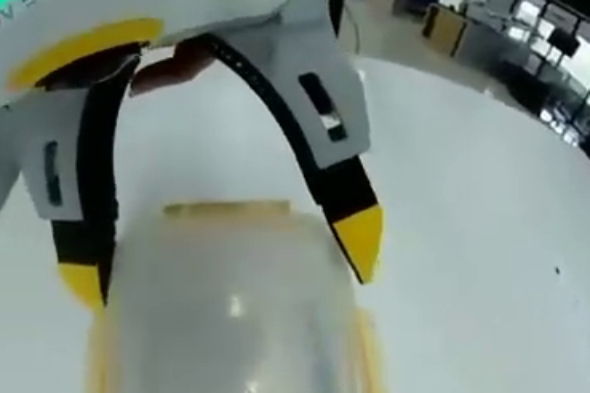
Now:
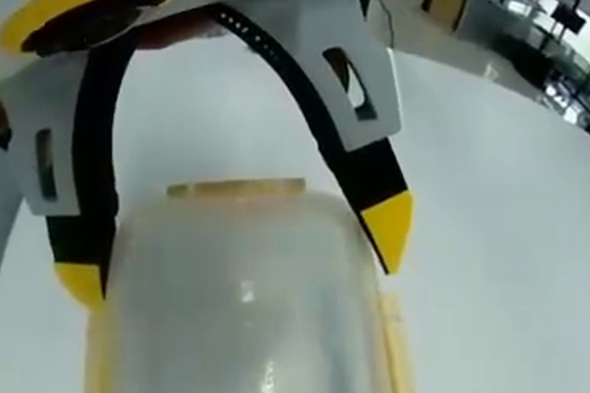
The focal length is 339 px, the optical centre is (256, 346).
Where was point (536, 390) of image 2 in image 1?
[438, 273]
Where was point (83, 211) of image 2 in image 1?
on the gripper
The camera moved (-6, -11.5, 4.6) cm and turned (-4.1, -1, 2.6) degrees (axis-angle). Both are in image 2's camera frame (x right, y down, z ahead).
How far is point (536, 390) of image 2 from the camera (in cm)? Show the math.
In image 1: (438, 273)
Lens distortion: too large to triangulate
Depth by eye: about 18.7 cm
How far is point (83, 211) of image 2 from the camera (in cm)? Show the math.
In image 1: it moves with the camera, so can't triangulate
Depth by eye: about 10.1 cm
